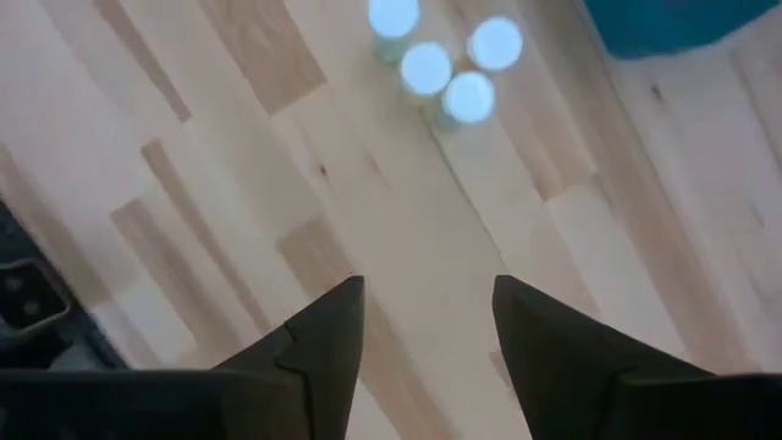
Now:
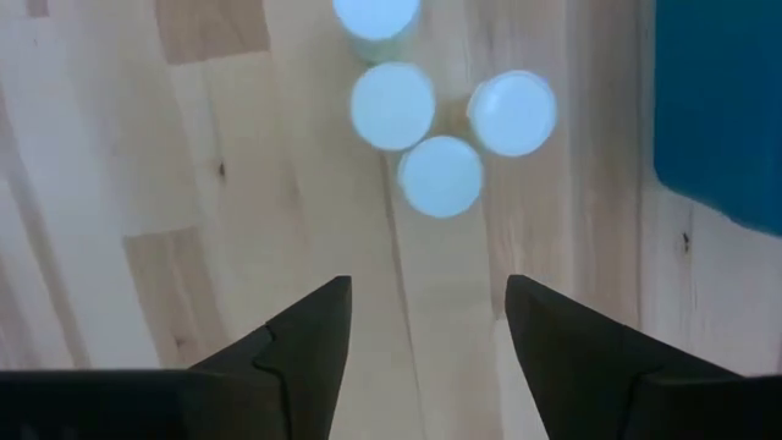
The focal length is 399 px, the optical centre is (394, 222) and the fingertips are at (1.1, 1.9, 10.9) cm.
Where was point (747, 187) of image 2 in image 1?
[661, 27]
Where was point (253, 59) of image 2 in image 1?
[320, 91]
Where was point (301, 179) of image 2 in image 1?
[375, 155]
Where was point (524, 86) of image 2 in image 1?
[493, 25]
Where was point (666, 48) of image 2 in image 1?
out of view
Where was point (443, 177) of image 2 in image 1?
[470, 96]
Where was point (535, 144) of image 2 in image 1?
[516, 53]
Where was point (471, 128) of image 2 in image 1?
[474, 62]
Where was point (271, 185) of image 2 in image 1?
[358, 167]
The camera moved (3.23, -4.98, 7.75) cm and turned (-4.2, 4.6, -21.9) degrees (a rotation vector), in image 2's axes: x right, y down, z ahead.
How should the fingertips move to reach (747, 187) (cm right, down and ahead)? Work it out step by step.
Match in image 1: (661, 27)
Lens distortion: small
Without the rotation = (661, 27) rotated by (4.2, -4.6, 21.9) degrees = (680, 109)
Disparity in y = 109 - 187 = -78 px
Pixels from centre = 109 - 222 = -113 px
Depth = (focal length * move down - pixels from centre * move ahead) / disparity = (399 * (-4.98) - (-113) * 7.75) / (-78) = (-1987.02 - (-875.75)) / (-78) = -1111.27 / (-78) = 14.2 cm
Right of the camera = (x - centre x) * depth / focal length = (747 - 394) * 14.2 / 399 = 12.6 cm
Down from the camera = (y - centre y) * depth / focal length = (187 - 222) * 14.2 / 399 = -1.2 cm
From the fingertips = (right, down, depth) - fingertips = (12.6, -1.2, 14.2) - (1.1, 1.9, 10.9) = (11.5, -3.1, 3.3) cm
Between the fingers? no
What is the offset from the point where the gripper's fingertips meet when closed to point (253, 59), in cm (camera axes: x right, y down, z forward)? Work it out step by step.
Match in image 1: (320, 91)
Lens distortion: small
Without the rotation = (320, 91) rotated by (4.2, -4.6, 21.9) degrees = (347, 31)
Disparity in x = 347 - 253 = 94 px
Pixels from centre = 347 - 394 = -47 px
Depth = (focal length * move right - pixels from centre * move ahead) / disparity = (399 * 3.23 - (-47) * 7.75) / 94 = (1288.77 - (-364.25)) / 94 = 1653.02 / 94 = 17.6 cm
Right of the camera = (x - centre x) * depth / focal length = (253 - 394) * 17.6 / 399 = -6.2 cm
Down from the camera = (y - centre y) * depth / focal length = (59 - 222) * 17.6 / 399 = -7.2 cm
From the fingertips = (right, down, depth) - fingertips = (-6.2, -7.2, 17.6) - (1.1, 1.9, 10.9) = (-7.3, -9.1, 6.7) cm
Between the fingers? no
